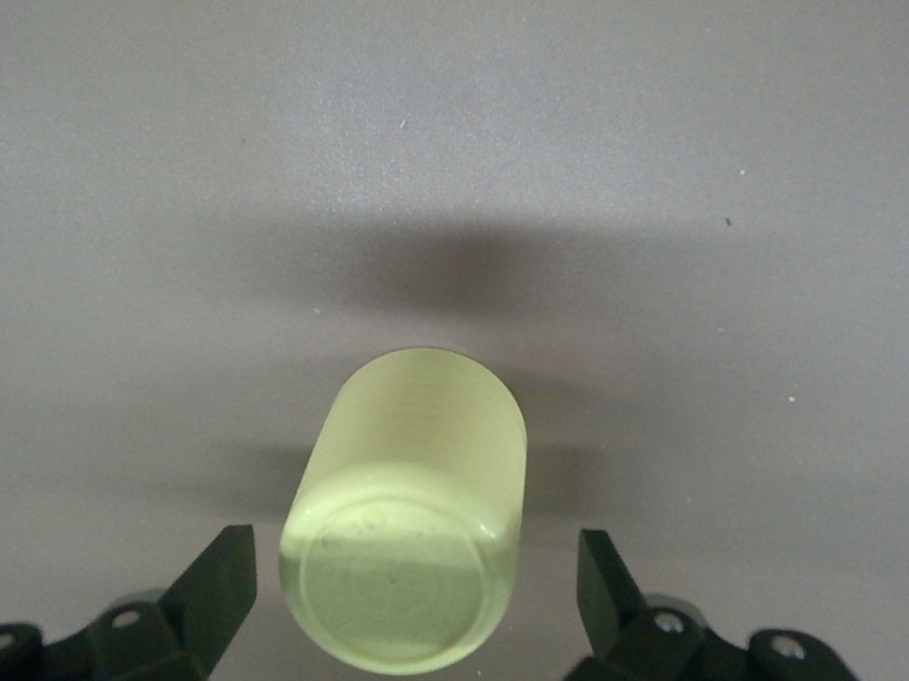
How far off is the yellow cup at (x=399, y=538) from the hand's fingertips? about 4.4 cm
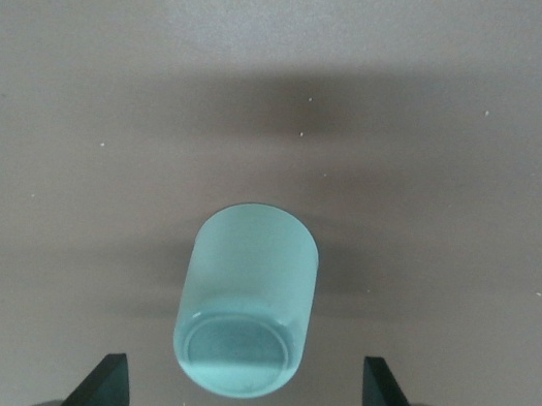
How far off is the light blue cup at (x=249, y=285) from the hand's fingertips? about 3.3 cm
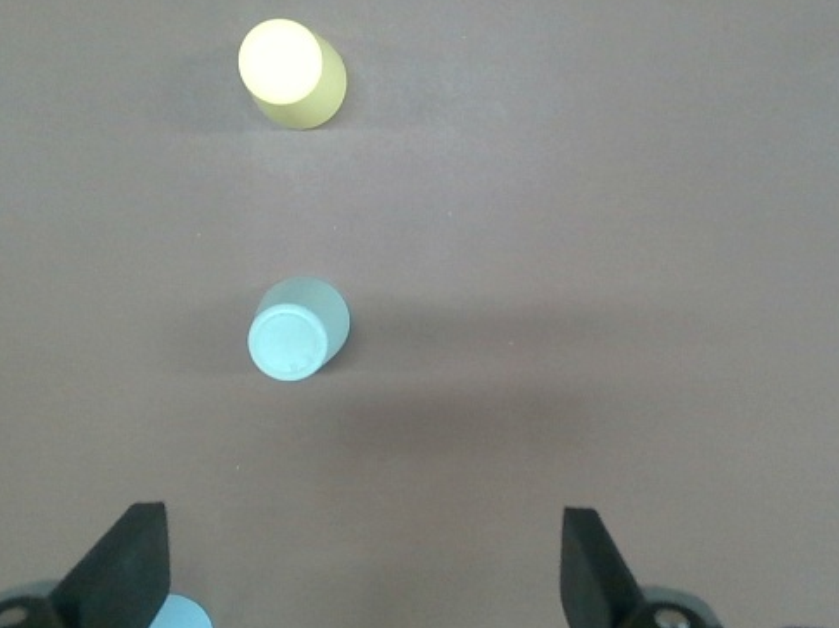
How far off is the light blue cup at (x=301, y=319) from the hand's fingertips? about 31.8 cm
